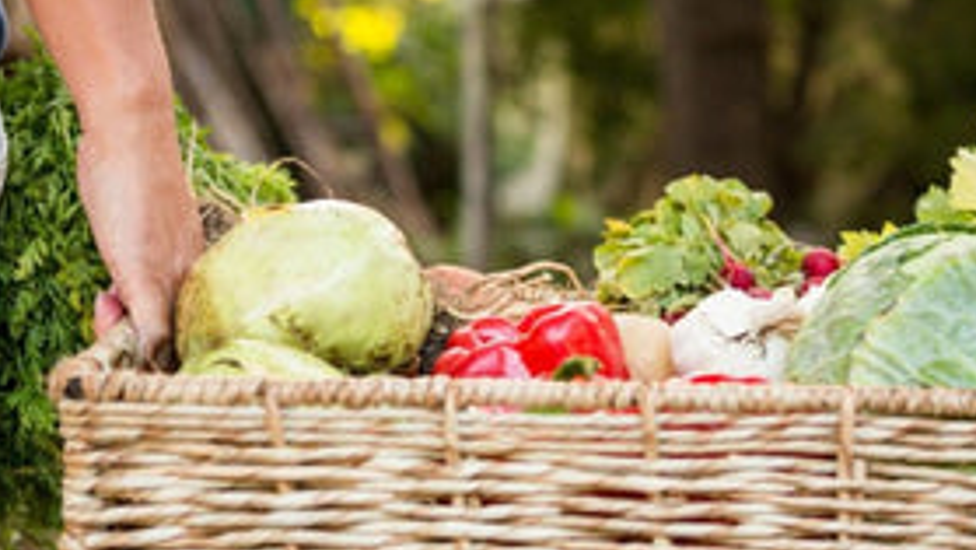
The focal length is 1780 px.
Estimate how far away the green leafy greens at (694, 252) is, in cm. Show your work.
Edges: (598, 297), (799, 243)
Actual size ≈ 27.2 cm
Size in pixels = √((799 − 598)² + (297 − 243)²) = 208 px
Distance from the camera = focal length × actual size ÷ size in pixels = 1780 × 27.2 ÷ 208 = 232.8 cm
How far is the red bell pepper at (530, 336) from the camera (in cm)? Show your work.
Edges: (430, 369), (629, 370)
Actual size ≈ 21.9 cm
Size in pixels = √((629 − 430)² + (370 − 369)²) = 199 px
Distance from the camera = focal length × actual size ÷ size in pixels = 1780 × 21.9 ÷ 199 = 195.9 cm
